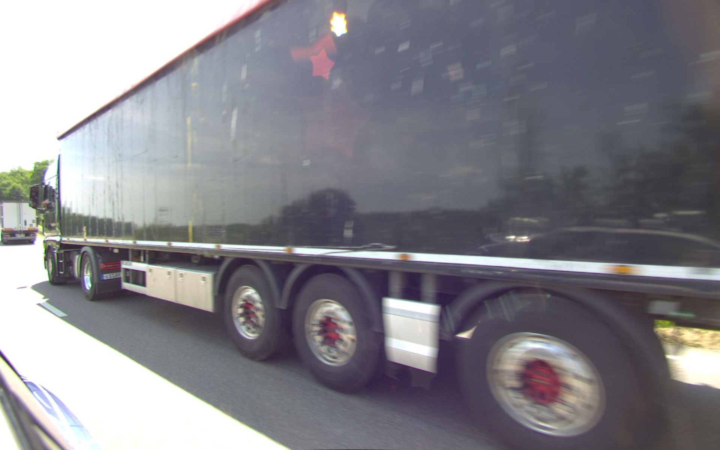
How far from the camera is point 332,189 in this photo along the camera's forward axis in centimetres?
322

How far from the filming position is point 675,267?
6.00ft

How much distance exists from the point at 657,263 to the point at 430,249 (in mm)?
1220

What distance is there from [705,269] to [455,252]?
1.21 meters

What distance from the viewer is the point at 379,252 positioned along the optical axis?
9.48 ft

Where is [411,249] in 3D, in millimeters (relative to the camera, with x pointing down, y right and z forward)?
(185, 412, 2703)

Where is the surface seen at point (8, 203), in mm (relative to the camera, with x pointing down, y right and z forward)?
(-1730, -30645, 33094)

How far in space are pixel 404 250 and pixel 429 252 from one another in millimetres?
232

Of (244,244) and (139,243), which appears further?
(139,243)

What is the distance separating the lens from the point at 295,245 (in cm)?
352

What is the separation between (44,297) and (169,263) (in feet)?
14.1

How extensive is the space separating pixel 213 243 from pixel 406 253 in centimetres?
273

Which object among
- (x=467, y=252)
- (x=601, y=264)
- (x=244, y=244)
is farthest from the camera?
(x=244, y=244)

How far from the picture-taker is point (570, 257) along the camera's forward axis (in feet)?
6.84

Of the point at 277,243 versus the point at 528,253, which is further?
the point at 277,243

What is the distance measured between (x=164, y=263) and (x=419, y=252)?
5.65 m

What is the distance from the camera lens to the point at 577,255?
2.06 meters

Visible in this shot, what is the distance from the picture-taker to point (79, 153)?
29.1ft

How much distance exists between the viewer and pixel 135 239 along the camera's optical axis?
6081mm

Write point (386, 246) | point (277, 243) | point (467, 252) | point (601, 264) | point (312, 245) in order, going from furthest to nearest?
point (277, 243)
point (312, 245)
point (386, 246)
point (467, 252)
point (601, 264)

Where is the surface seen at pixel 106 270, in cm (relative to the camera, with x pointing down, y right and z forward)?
(85, -461, 697)

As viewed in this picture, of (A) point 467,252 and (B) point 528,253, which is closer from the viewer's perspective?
(B) point 528,253

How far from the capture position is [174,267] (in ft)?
22.6
